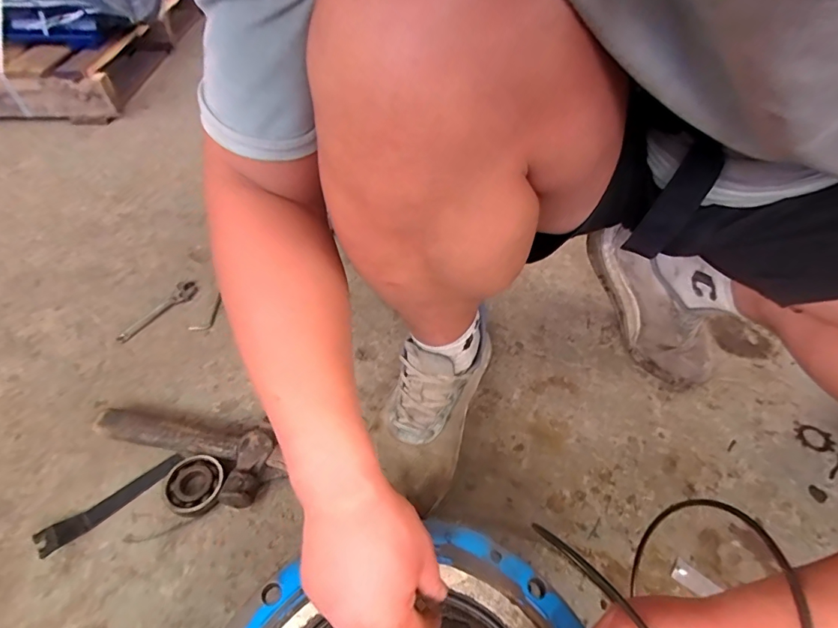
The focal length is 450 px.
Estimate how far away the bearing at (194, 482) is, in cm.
56.7
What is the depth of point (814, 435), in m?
0.653
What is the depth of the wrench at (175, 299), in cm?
78.0
